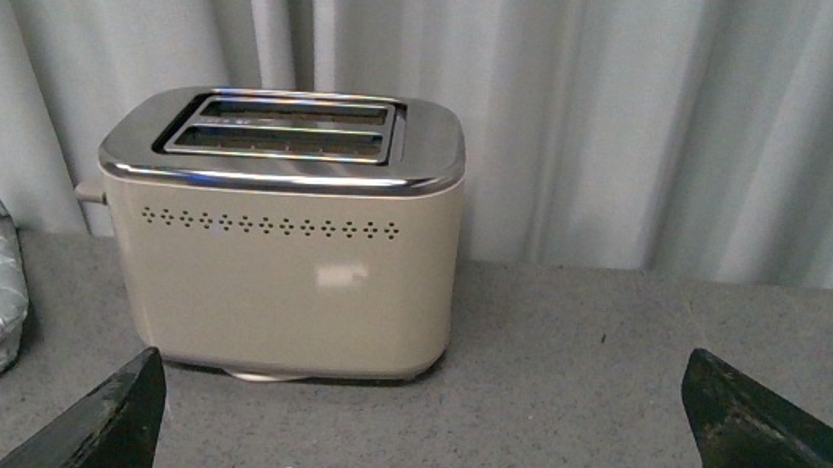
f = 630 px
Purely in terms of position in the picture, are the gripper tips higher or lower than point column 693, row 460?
In the picture, the gripper tips appear higher than point column 693, row 460.
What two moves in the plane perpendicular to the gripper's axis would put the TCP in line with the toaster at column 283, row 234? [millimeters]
You'd move 58 millimeters to the left and 140 millimeters down.
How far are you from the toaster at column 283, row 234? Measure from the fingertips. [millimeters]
Close to 312 millimeters.
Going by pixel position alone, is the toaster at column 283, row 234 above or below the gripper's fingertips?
In the camera image, the toaster at column 283, row 234 is above the gripper's fingertips.
